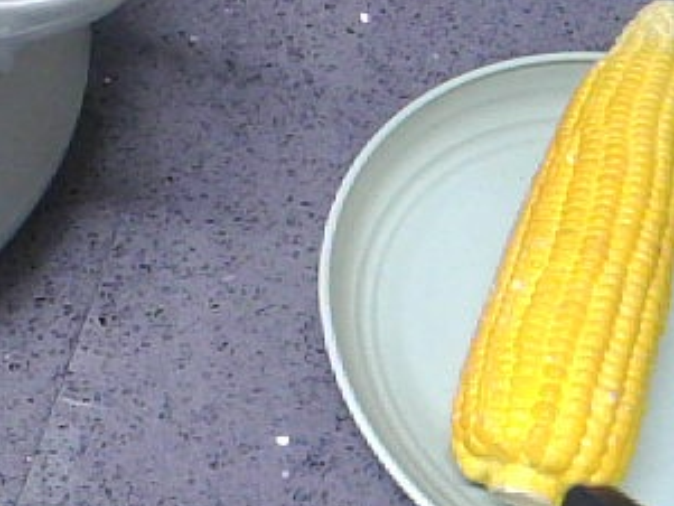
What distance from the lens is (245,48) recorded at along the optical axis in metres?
0.43

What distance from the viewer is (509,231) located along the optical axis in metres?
0.39

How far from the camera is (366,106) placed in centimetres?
42.1

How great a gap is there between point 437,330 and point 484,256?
0.112 feet

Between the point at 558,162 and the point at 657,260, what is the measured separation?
0.04 m

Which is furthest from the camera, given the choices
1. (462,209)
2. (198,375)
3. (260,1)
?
(260,1)

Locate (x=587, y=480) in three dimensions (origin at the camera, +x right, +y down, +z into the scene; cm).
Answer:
(6.8, 6.2, 30.8)

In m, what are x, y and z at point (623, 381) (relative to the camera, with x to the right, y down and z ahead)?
(0.079, 0.036, 0.316)

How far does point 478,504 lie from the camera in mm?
326

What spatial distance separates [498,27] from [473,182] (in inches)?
3.42

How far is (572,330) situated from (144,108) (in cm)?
18.1

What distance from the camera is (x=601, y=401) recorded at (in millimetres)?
310

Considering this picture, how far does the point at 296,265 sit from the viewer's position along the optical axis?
0.38 meters

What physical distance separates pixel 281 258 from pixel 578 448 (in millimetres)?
124

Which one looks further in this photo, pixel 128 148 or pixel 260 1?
pixel 260 1

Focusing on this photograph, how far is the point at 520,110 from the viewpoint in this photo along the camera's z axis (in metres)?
0.40

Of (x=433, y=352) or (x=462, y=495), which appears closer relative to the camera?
(x=462, y=495)

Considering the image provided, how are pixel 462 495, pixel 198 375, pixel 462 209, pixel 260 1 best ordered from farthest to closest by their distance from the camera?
pixel 260 1 → pixel 462 209 → pixel 198 375 → pixel 462 495

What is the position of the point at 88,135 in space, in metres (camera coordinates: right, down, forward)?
(-0.090, -0.043, 0.400)

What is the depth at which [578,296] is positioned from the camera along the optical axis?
1.062 ft

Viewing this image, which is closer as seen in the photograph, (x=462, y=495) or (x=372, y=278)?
(x=462, y=495)

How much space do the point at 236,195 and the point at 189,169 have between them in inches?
0.81

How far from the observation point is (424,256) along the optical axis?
14.86 inches
